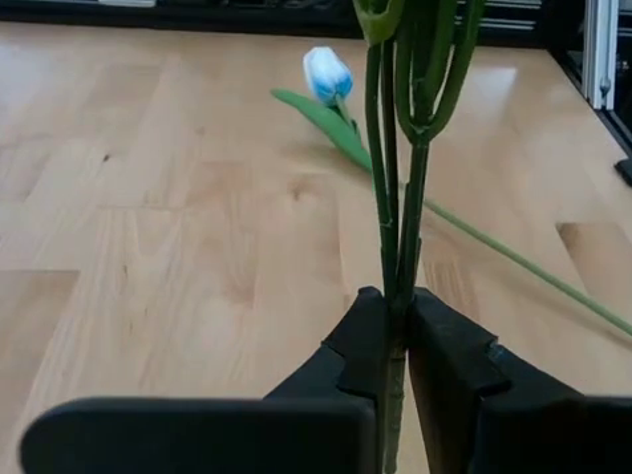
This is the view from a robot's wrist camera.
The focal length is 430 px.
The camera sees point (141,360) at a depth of 0.208 metres.
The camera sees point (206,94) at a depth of 0.359 metres.
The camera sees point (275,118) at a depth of 0.340 metres.
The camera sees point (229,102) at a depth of 0.353 metres.
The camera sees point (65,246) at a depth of 0.253 metres.
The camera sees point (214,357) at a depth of 0.209 metres.
